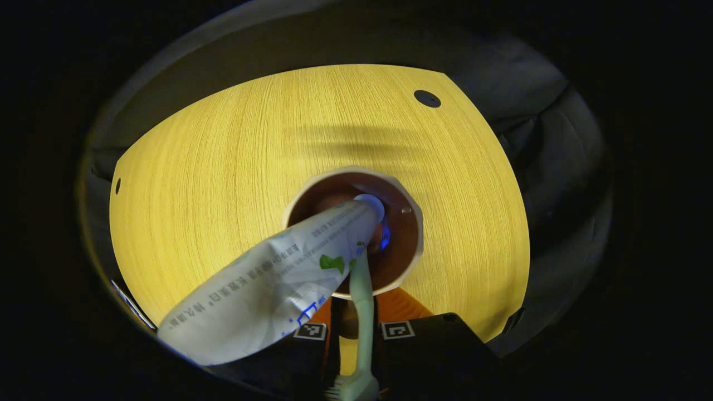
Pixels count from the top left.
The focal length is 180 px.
Give the depth of the spot at pixel x=366, y=69 relative to the camera. Use millimeters.
roughly 206 mm
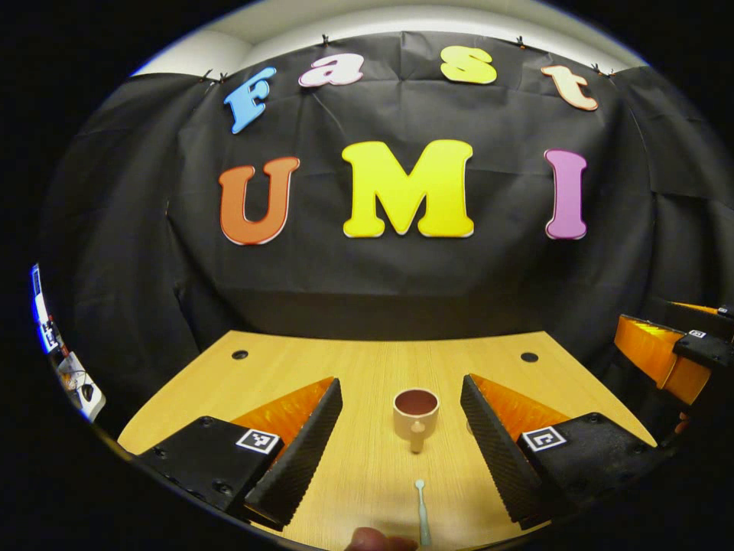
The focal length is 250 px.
Give the depth of the spot at pixel x=466, y=324 relative to the camera. Use millimeters.
roughly 664 mm
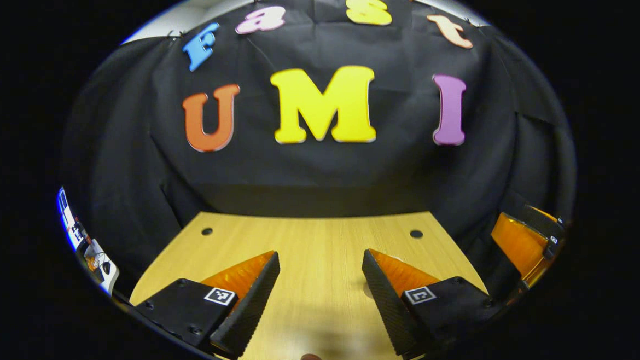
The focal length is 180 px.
Give the depth of the spot at pixel x=437, y=286 relative to the camera. Use millimeters.
roughly 60 mm
